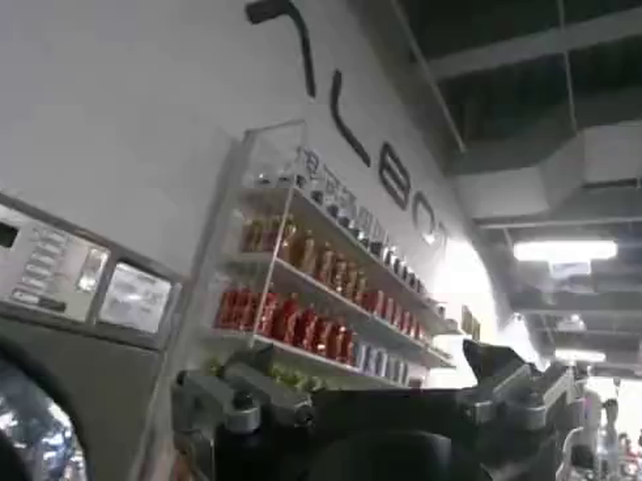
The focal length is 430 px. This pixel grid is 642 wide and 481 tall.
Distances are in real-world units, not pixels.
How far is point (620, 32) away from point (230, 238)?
3434mm

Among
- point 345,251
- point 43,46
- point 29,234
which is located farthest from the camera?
point 345,251

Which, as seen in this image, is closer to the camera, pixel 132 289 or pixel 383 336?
pixel 132 289

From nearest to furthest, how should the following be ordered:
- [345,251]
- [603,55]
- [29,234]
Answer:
[29,234] → [345,251] → [603,55]

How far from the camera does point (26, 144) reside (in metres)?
1.36

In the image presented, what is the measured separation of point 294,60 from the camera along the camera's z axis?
2.48 m

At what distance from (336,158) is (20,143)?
71.79 inches

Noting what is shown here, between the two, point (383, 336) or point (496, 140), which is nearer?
point (383, 336)

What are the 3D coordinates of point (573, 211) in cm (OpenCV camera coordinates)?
(324.6, -37.9, 533.9)

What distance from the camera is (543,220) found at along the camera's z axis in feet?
17.80

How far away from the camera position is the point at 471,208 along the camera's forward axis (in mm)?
5254

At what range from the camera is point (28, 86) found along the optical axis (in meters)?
1.37

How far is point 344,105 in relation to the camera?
294.5cm

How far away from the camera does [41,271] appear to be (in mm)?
553

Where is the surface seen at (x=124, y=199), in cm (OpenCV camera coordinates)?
(-70.9, -14.8, 162.3)

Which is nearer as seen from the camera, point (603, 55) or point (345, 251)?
point (345, 251)

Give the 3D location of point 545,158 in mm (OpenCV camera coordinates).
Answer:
(2274, -825, 4229)

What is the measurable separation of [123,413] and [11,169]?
3.357 ft

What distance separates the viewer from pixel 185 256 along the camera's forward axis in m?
1.84

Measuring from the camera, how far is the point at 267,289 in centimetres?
175.6

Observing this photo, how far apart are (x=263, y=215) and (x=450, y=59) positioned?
109.67 inches

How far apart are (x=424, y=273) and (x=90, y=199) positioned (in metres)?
3.26

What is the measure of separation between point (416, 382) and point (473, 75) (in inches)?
125.85
